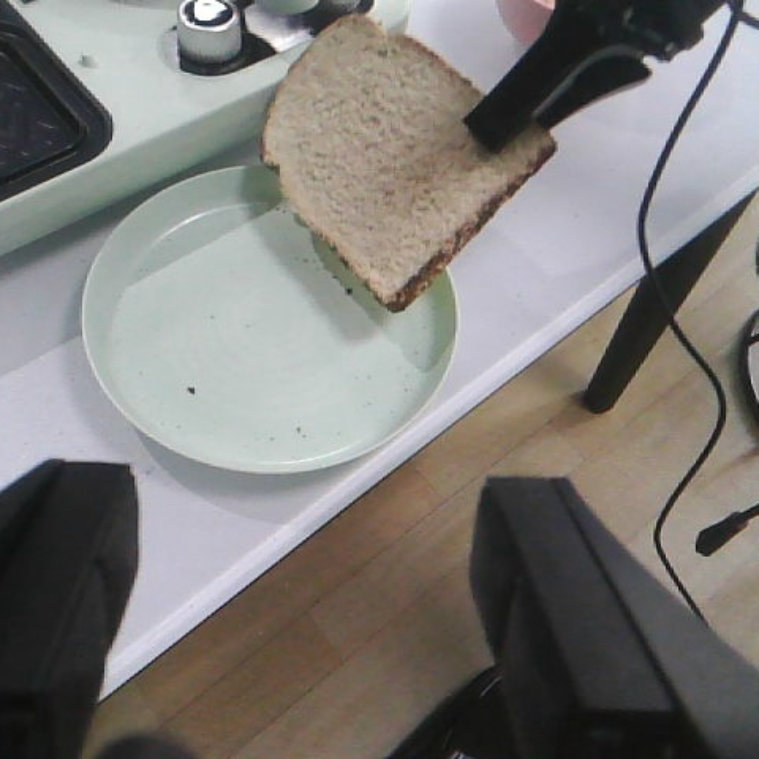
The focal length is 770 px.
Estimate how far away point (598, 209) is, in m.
0.462
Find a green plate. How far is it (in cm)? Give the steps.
Position in the image: (239, 343)
Edge pixels: (106, 242), (409, 422)
Span in the image = √((409 − 106)² + (422 − 242)²) = 352 px
Actual span ≈ 17.9 cm
Distance = focal length × actual span ÷ span in the image = 770 × 17.9 ÷ 352 = 39.2 cm
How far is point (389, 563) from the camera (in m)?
1.147
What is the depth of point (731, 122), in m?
0.511
